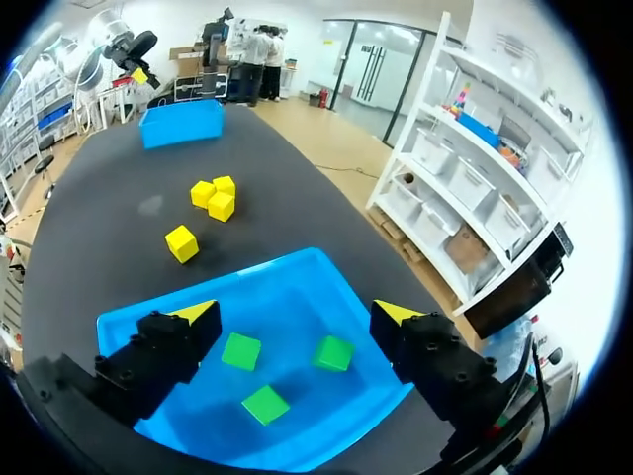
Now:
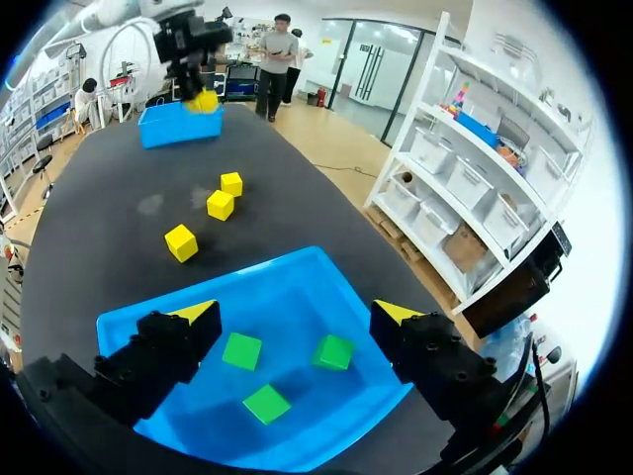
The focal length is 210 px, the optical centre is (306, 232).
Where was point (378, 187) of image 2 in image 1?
[379, 188]
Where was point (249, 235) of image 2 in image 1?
[250, 235]
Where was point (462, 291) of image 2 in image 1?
[464, 292]
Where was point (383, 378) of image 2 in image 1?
[382, 379]
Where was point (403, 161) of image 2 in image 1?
[404, 162]
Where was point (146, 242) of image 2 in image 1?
[147, 243]
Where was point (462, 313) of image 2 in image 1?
[463, 314]
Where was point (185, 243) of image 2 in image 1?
[185, 244]
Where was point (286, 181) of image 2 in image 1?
[287, 182]
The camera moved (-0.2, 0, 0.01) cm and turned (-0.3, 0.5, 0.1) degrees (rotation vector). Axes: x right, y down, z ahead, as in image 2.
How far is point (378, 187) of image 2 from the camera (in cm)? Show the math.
Match in image 1: (379, 188)
Lens distortion: small
Without the rotation = (379, 188) rotated by (0.3, -0.5, -0.1) degrees = (377, 187)
Shift in x = 377 - 378 = -1 px, too small to triangulate
Depth by eye ≈ 124.9 cm
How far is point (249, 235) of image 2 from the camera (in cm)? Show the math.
Match in image 1: (250, 235)
Lens distortion: small
Without the rotation = (250, 235) rotated by (0.3, -0.5, -0.1) degrees = (248, 234)
Shift in x = 248 - 249 = -1 px, too small to triangulate
Depth by eye ≈ 28.8 cm
